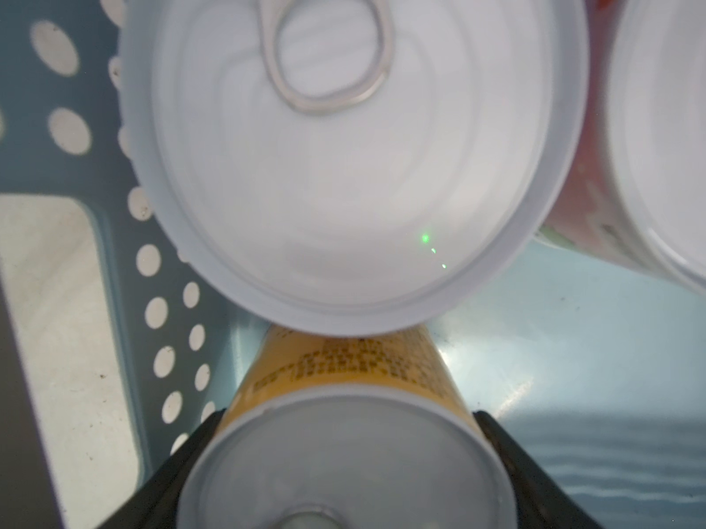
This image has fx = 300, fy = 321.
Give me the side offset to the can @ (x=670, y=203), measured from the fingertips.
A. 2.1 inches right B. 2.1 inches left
A. 2.1 inches right
